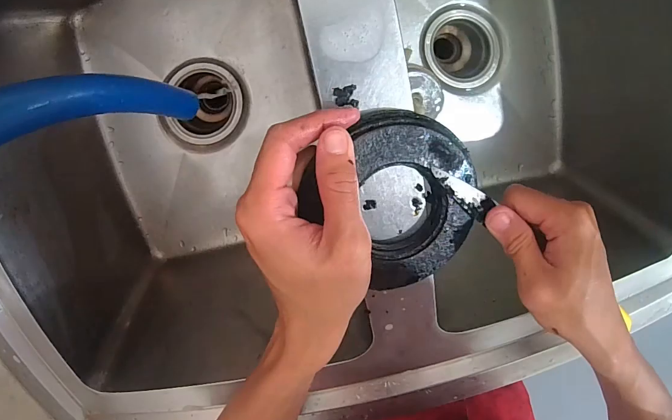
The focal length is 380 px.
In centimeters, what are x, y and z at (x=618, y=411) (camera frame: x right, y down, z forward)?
(23.0, 15.7, 20.6)

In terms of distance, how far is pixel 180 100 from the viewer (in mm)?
214

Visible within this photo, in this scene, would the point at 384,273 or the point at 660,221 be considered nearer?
the point at 384,273

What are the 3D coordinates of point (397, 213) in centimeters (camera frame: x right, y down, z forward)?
(3.9, 0.2, 23.7)

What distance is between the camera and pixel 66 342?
0.970ft

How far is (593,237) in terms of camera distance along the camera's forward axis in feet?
0.608

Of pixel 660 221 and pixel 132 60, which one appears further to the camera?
pixel 132 60

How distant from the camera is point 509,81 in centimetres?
46.5

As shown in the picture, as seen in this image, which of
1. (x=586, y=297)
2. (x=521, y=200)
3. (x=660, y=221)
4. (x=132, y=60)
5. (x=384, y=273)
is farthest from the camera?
(x=132, y=60)

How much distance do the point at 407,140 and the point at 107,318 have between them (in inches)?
15.39

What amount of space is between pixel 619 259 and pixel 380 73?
311mm

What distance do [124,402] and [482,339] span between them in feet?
1.184

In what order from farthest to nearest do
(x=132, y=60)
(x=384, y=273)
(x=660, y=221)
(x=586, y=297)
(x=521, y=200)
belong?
(x=132, y=60), (x=660, y=221), (x=384, y=273), (x=521, y=200), (x=586, y=297)

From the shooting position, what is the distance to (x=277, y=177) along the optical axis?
18.4 centimetres

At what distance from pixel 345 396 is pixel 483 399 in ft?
0.692

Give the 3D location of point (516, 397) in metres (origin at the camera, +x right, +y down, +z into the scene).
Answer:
(0.236, 0.241, 0.403)

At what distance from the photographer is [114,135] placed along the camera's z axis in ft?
1.450

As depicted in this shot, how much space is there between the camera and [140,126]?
0.449 meters

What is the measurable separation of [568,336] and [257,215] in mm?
198

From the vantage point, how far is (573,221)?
0.190 m

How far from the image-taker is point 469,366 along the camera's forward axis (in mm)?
298

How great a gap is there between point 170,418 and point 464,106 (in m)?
0.874
